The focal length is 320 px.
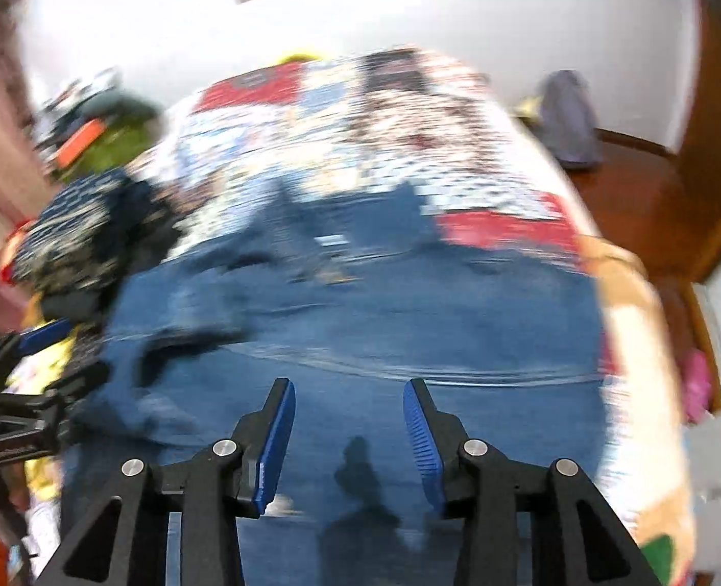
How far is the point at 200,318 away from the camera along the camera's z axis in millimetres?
263

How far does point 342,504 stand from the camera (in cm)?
16.2

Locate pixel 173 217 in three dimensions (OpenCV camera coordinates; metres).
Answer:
(-0.326, -0.138, 0.474)

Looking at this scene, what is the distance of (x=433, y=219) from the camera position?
0.30m

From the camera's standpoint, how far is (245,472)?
2.55 inches

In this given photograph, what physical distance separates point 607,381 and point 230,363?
0.30 meters

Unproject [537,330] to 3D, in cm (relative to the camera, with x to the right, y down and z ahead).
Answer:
(14.6, 2.8, 22.9)

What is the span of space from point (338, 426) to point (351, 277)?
0.14m

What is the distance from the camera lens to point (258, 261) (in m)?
0.30

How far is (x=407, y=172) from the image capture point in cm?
37.9

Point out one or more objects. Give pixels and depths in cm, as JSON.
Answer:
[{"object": "jacket", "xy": [406, 331], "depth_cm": 25.2}]

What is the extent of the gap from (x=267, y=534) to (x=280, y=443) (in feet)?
0.36

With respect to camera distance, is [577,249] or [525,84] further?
[525,84]

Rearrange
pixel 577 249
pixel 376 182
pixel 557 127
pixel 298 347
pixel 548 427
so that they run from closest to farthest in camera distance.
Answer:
pixel 548 427
pixel 298 347
pixel 577 249
pixel 376 182
pixel 557 127

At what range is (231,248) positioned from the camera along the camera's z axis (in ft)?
0.98

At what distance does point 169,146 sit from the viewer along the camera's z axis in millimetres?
554

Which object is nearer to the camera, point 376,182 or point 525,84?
point 376,182
